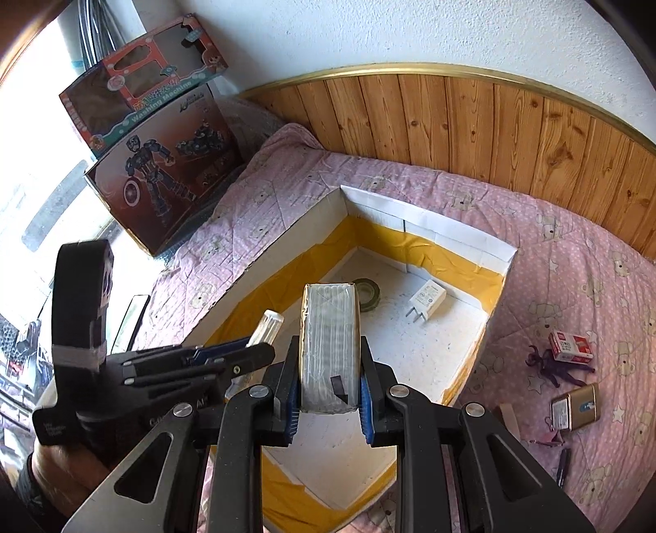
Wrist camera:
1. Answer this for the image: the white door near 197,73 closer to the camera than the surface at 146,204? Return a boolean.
No white door in view, so I can't say.
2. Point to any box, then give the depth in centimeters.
427,242, 27.0 cm
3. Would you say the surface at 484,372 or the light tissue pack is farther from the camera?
The surface at 484,372.
